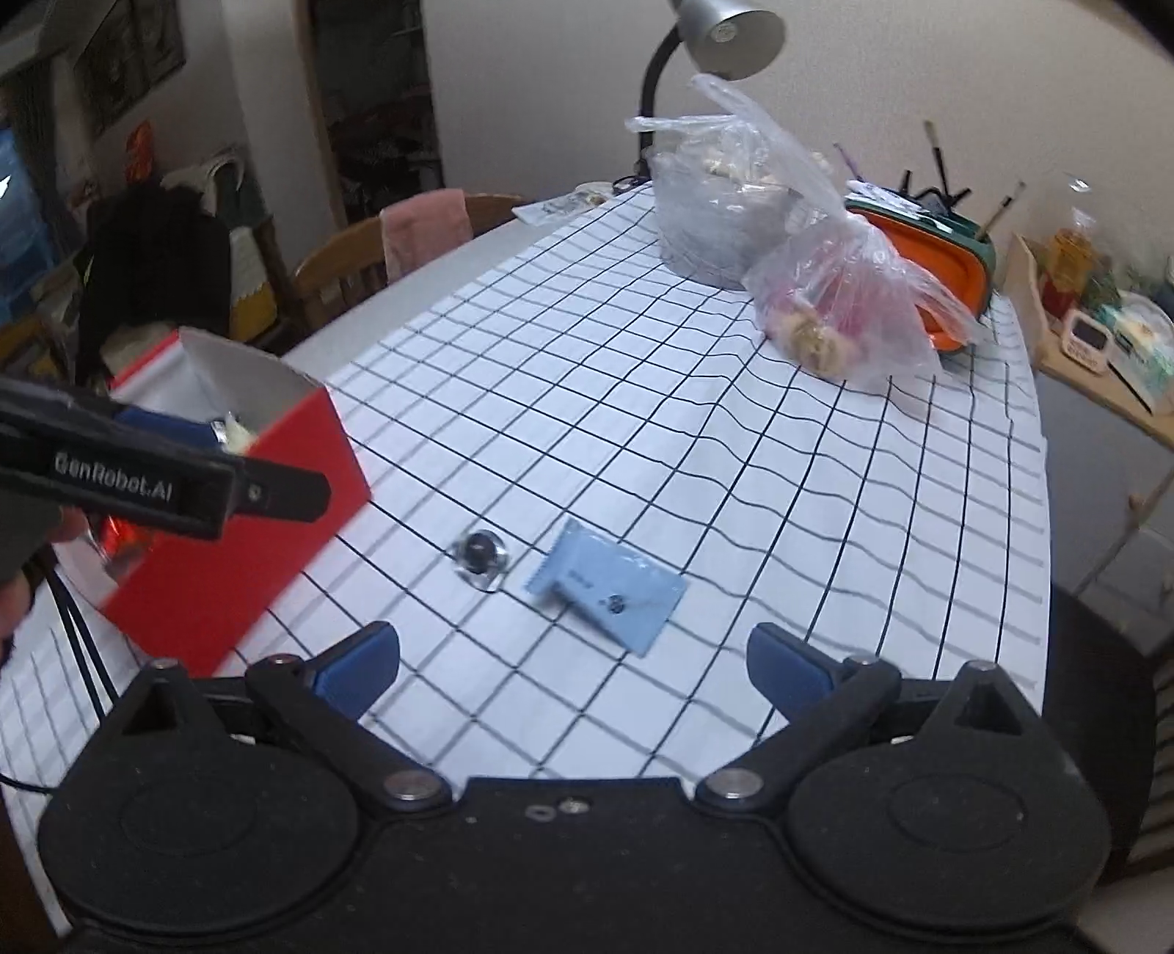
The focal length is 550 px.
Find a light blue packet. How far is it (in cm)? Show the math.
Pixel: (621, 591)
Edges: (550, 552), (667, 620)
Span in the image = sqrt((667 - 550)^2 + (620 - 552)^2) = 135 px
True span: about 8.2 cm
Distance = focal length * true span / span in the image = 550 * 8.2 / 135 = 33.4 cm
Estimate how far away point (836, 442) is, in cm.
41.9
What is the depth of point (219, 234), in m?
1.431
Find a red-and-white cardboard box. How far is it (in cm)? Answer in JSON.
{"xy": [193, 597], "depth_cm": 27.3}
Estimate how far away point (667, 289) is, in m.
0.604
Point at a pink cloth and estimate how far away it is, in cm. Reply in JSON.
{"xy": [425, 227], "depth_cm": 82.3}
